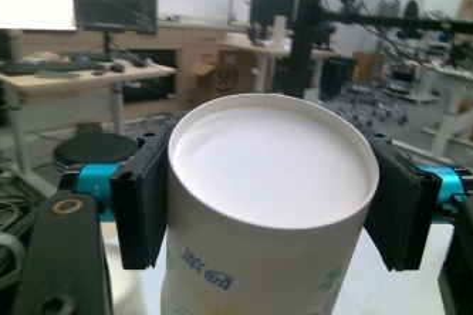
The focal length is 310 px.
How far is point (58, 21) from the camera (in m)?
1.465
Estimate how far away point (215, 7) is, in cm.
315.1
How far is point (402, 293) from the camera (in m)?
0.407
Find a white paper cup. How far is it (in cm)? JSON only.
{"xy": [272, 209], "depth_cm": 7.3}
